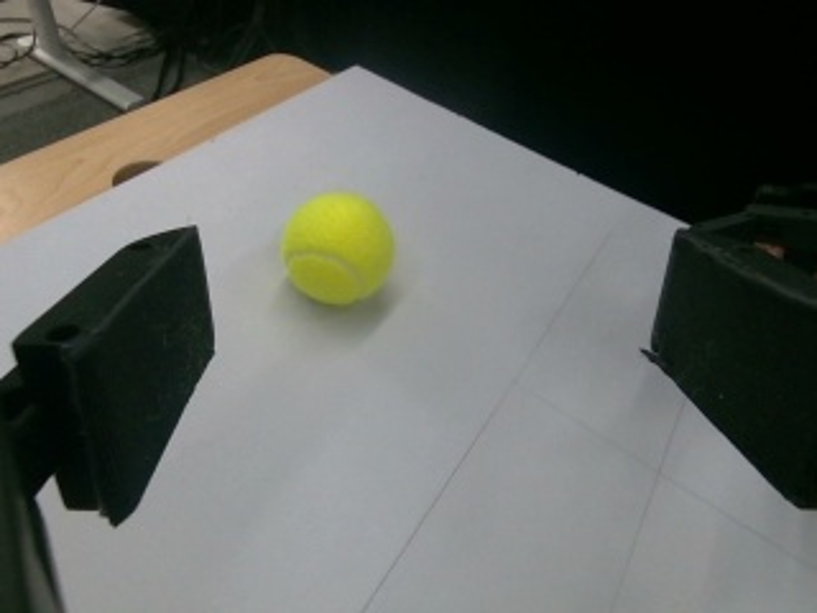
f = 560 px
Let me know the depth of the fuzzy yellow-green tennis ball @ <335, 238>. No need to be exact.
Looks like 0.30 m.

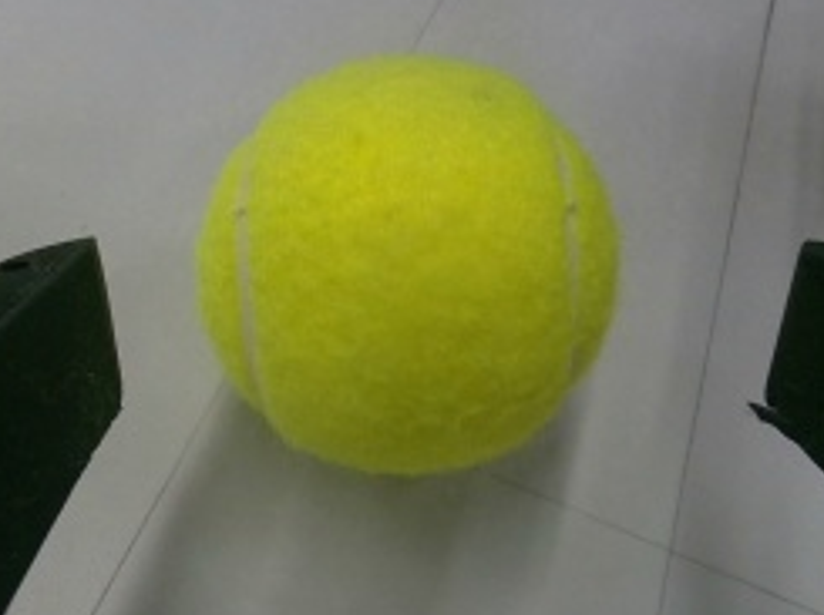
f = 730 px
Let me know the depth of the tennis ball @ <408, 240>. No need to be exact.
Looks like 0.09 m.

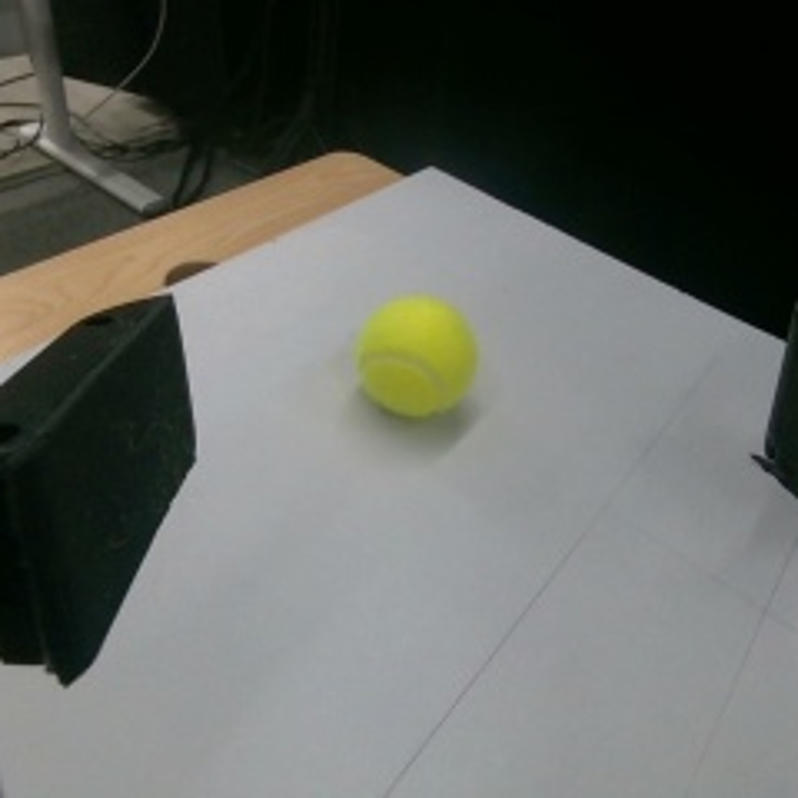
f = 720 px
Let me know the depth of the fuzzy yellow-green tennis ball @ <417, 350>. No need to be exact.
Looks like 0.37 m.

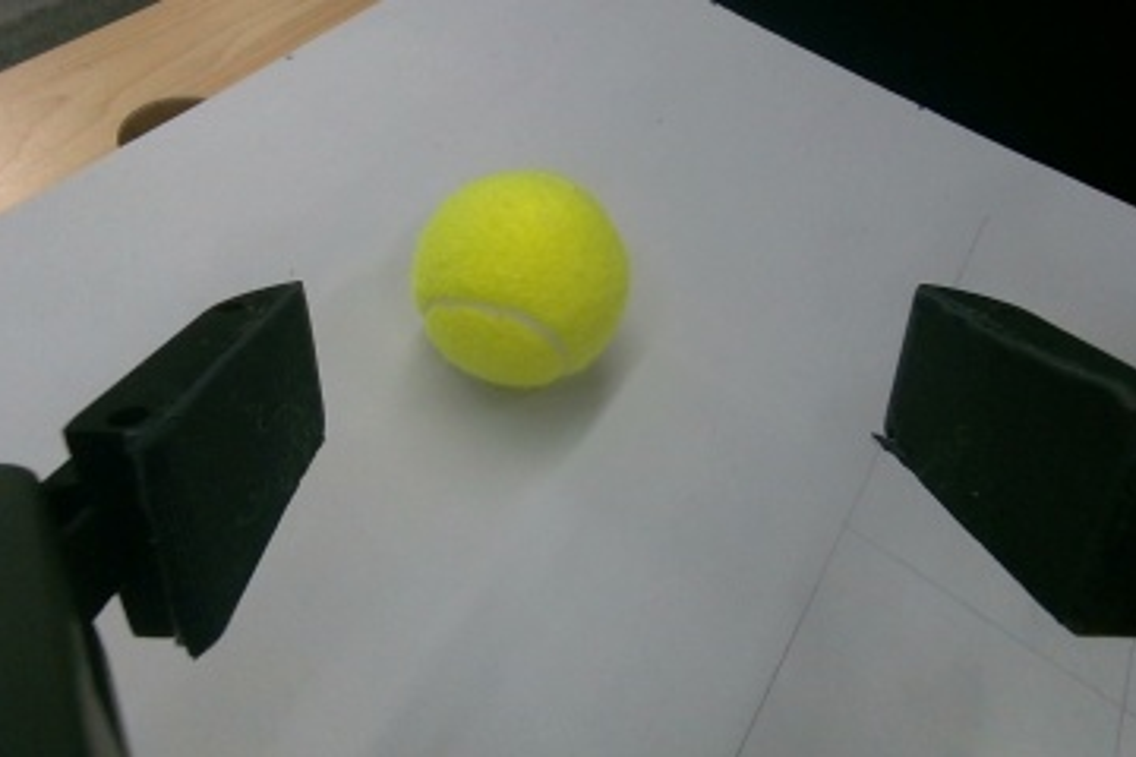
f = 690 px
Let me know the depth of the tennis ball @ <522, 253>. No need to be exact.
Looks like 0.18 m.

